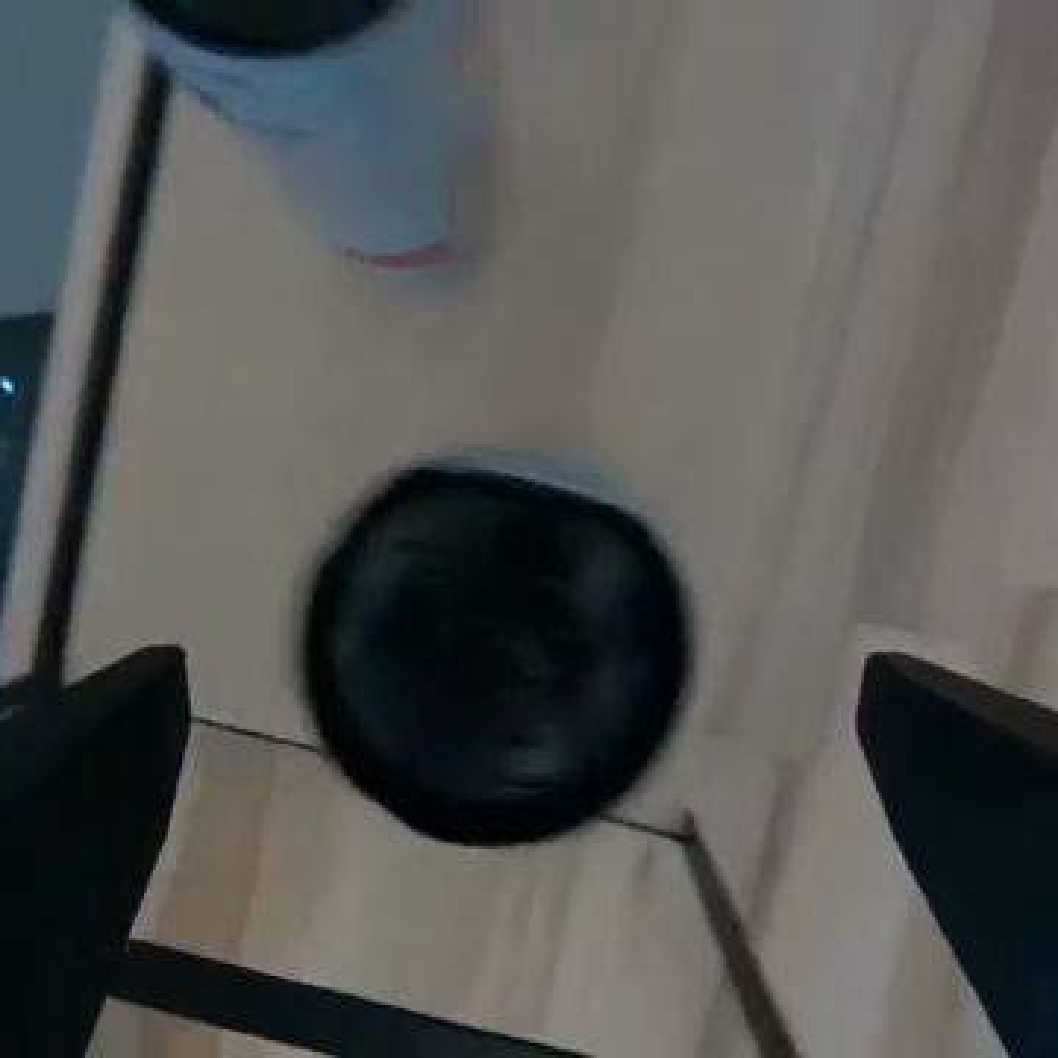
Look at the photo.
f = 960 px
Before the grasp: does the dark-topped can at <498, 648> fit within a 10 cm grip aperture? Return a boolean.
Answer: True
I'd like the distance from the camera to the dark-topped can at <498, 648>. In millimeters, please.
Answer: 127 mm, roughly.
